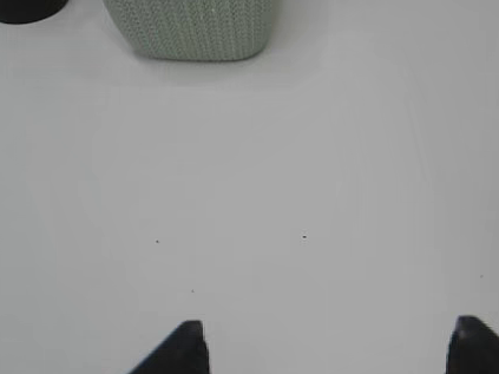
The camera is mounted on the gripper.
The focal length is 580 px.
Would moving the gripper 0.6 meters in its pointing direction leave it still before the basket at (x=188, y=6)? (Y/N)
N.
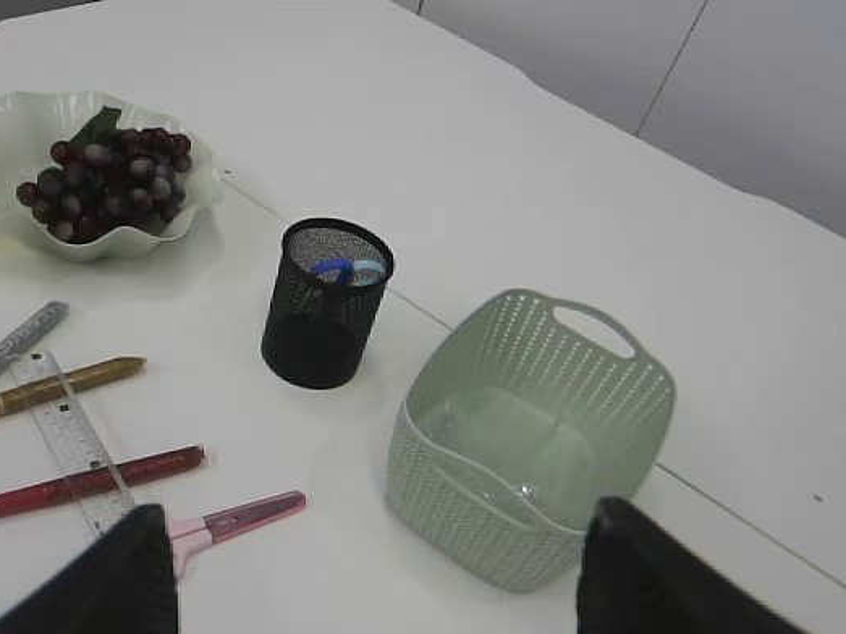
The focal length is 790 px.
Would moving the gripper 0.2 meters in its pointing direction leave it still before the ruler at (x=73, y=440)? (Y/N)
Y.
